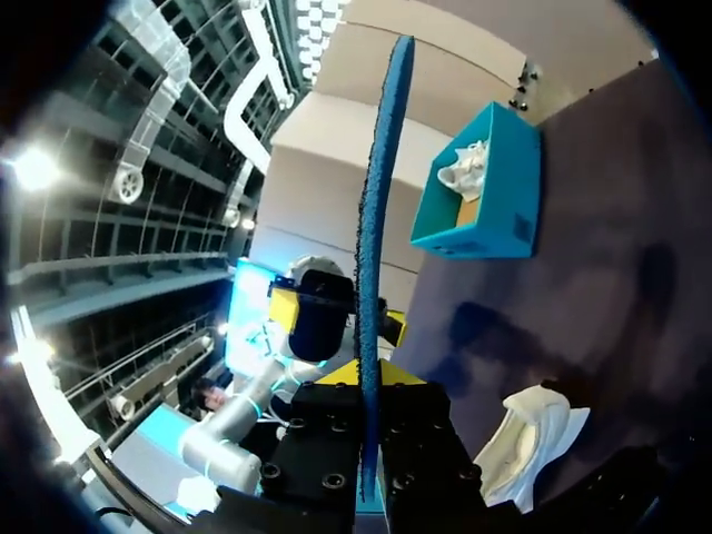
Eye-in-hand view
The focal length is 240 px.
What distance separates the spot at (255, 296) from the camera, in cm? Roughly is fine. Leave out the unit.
161

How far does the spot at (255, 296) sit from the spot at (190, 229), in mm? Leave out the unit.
4640

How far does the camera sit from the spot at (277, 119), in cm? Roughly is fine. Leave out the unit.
502

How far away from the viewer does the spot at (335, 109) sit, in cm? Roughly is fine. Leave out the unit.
163

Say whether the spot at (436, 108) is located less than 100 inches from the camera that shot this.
Yes.

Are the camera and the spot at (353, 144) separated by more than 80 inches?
No.

